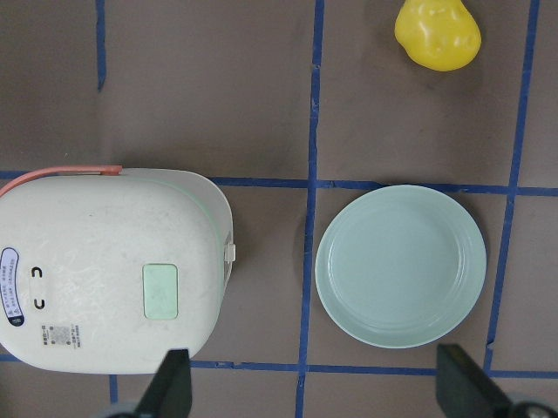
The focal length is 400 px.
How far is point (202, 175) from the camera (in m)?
0.48
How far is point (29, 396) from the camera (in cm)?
53.4
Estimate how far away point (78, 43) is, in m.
0.45
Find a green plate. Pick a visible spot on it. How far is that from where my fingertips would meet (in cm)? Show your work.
Where the fingertips would meet: at (311, 357), depth ≈ 16.0 cm
Green plate: at (402, 257), depth ≈ 49.1 cm
Ahead = object depth - fingertip depth = 49.1 - 16.0 = 33.1 cm
Right of the fingertips ≈ 13.3 cm
Down from the fingertips ≈ 0.2 cm
Total distance = sqrt(ahead^2 + right^2 + down^2) = sqrt(33.1^2 + 13.3^2 + 0.2^2) = 35.7 cm
